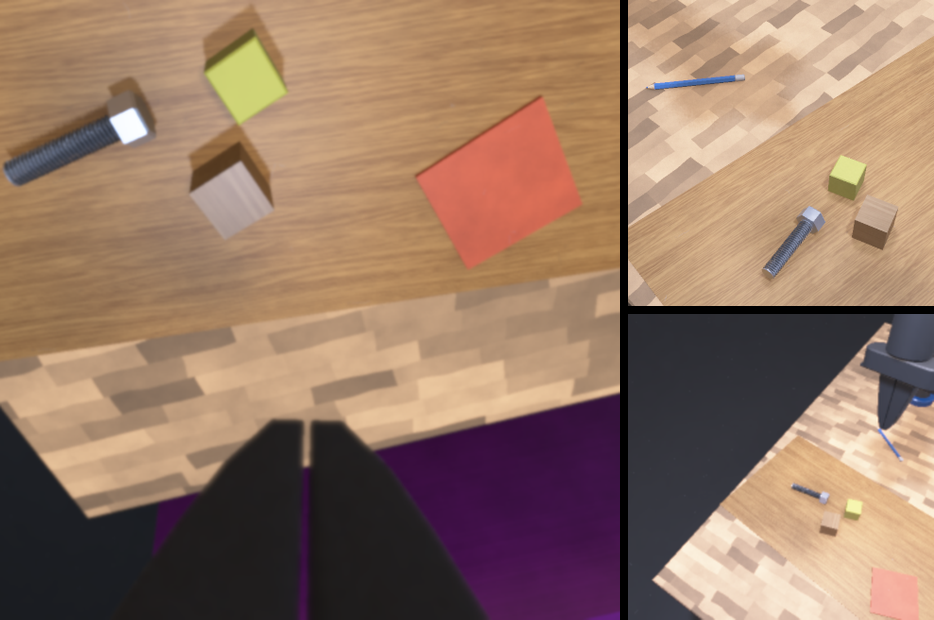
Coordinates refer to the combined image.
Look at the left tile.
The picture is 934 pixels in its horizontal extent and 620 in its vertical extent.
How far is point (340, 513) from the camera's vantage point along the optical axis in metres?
0.07

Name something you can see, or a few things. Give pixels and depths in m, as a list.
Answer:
- cube (231,190): 0.311 m
- block (244,76): 0.280 m
- tile (501,183): 0.366 m
- bolt (85,140): 0.300 m

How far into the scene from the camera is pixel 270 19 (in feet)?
0.97

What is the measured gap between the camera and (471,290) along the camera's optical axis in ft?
1.37

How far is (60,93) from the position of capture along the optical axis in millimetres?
302

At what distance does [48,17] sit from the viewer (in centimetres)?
28.1

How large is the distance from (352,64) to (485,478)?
0.52 m

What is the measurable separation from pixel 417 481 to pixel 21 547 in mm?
1330

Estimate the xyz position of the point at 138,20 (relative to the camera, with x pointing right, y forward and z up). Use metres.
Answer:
(-0.091, 0.287, 0.154)

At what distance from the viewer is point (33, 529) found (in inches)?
57.58

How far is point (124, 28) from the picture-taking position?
289mm

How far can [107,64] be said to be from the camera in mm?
297

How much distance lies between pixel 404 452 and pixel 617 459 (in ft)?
0.79

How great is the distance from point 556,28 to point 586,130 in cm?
6.9

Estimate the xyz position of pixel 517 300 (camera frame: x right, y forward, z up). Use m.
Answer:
(0.160, 0.430, 0.007)
